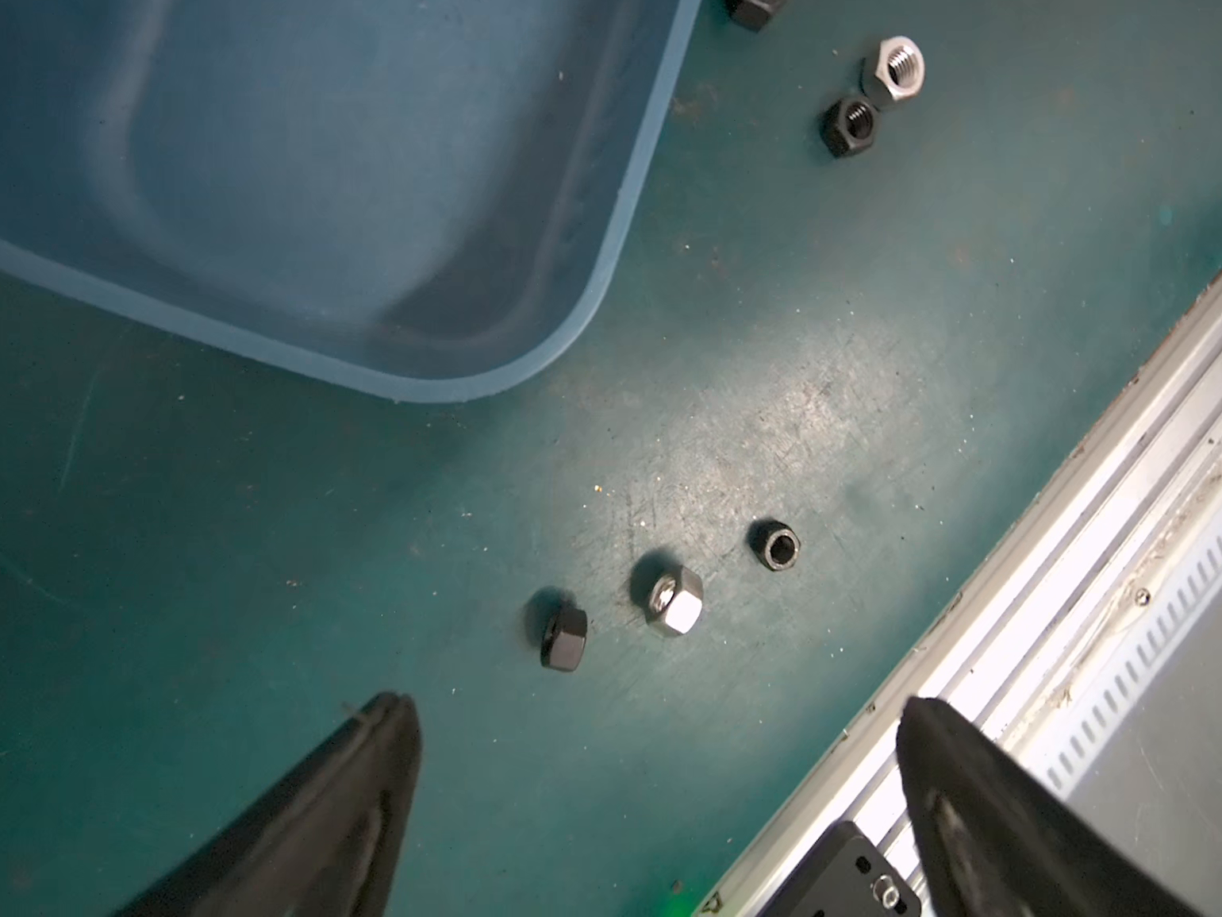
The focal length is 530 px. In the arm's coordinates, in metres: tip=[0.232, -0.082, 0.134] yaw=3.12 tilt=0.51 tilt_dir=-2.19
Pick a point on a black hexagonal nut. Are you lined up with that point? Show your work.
Black hexagonal nut: at (755, 1)
Spot straight below the gripper: (565, 545)
Error right in the image ~ 0.075 m
Error up in the image ~ 0.200 m
Image right, in the arm's axes = (cos(yaw), sin(yaw)) = (cos(3.12), sin(3.12)) = (-1.000, 0.022)
Image up, in the arm's axes = (-sin(yaw), cos(yaw)) = (-0.022, -1.000)
Move = error right * image right + error up * image up = 0.075 * (-1.000, 0.022) + 0.200 * (-0.022, -1.000) = (-0.079, -0.198) m
Goal = tip + move = (0.232, -0.082) + (-0.079, -0.198) = (0.153, -0.280) m
Length of the move = sqrt((-0.079)**2 + (-0.198)**2) = 0.213 m
Lined up (within 0.02 m)? 0.213 >= 0.02, so no
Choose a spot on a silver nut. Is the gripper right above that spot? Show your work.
Silver nut: at (897, 68)
Spot straight below the gripper: (565, 545)
Error right in the image ~ 0.151 m
Error up in the image ~ 0.193 m
Image right, in the arm's axes = (cos(yaw), sin(yaw)) = (cos(3.12), sin(3.12)) = (-1.000, 0.022)
Image up, in the arm's axes = (-sin(yaw), cos(yaw)) = (-0.022, -1.000)
Move = error right * image right + error up * image up = 0.151 * (-1.000, 0.022) + 0.193 * (-0.022, -1.000) = (-0.155, -0.190) m
Goal = tip + move = (0.232, -0.082) + (-0.155, -0.190) = (0.077, -0.272) m
Length of the move = sqrt((-0.155)**2 + (-0.190)**2) = 0.245 m
Lined up (within 0.02 m)? 0.245 >= 0.02, so no
